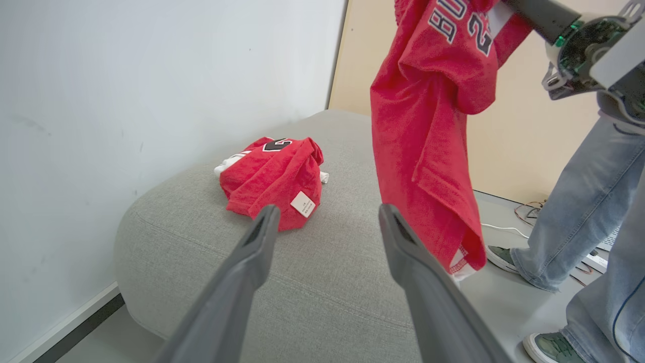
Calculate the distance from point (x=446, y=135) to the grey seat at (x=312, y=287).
approximately 23.0 cm

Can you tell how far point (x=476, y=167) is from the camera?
approximately 138.5 cm

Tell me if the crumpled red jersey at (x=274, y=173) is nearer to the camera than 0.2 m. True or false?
false

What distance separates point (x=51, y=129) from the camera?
approximately 34.4 cm

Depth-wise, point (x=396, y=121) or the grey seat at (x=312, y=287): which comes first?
point (x=396, y=121)

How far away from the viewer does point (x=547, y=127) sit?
approximately 120.5 cm

